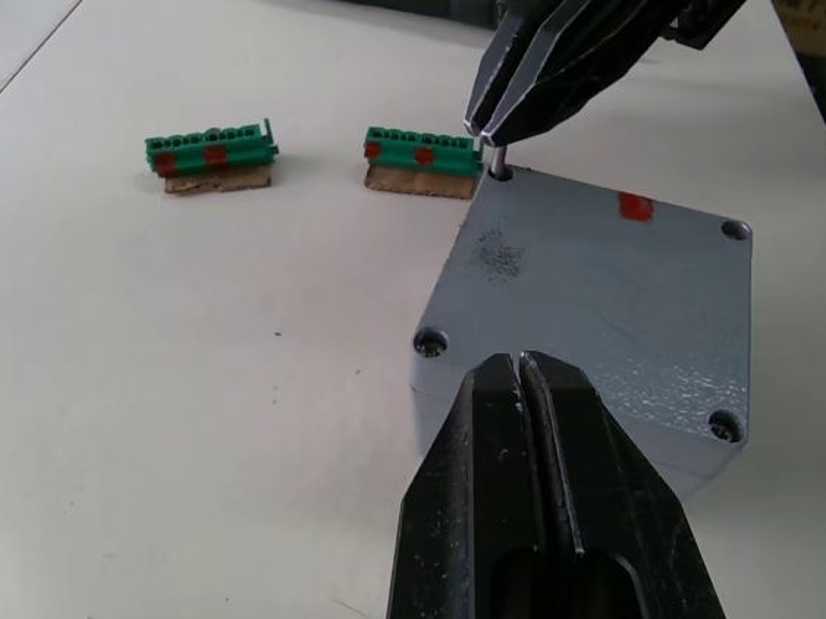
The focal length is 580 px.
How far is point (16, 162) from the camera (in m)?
0.231
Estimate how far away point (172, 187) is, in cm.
22.5
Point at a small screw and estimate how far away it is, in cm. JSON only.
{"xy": [493, 162], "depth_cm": 15.8}
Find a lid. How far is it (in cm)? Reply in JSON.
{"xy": [608, 291], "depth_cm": 14.2}
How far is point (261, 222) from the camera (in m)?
0.222
